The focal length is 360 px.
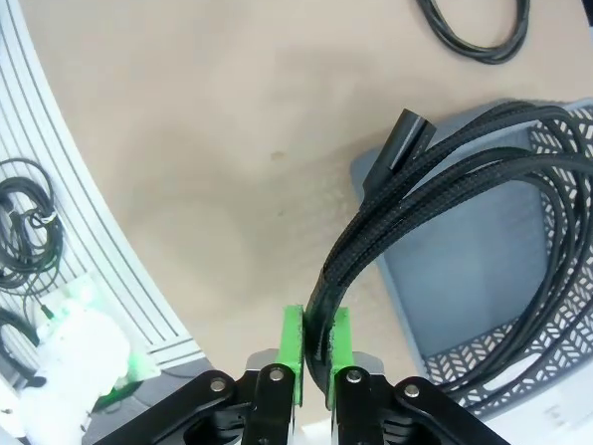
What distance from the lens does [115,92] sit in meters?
0.312

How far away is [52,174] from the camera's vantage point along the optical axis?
0.477m

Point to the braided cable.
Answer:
[464, 175]

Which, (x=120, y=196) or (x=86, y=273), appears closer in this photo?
(x=120, y=196)

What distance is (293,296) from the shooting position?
1.291ft

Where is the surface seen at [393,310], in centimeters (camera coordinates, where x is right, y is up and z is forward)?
(11.3, -10.2, 40.2)

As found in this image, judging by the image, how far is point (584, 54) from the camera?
28.8cm

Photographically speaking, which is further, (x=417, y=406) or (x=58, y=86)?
(x=58, y=86)

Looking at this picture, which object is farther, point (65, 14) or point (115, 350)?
point (115, 350)

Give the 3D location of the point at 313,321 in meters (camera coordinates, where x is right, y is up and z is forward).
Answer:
(0.006, -0.037, 0.131)

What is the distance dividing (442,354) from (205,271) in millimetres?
309

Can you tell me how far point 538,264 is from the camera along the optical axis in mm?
379

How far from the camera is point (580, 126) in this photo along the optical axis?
0.236 m

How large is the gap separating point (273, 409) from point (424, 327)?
36.9 cm

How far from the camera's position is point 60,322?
50.6 centimetres

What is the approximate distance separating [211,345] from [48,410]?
0.261 meters

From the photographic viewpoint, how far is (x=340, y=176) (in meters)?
0.346

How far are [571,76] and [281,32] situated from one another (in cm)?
32.2
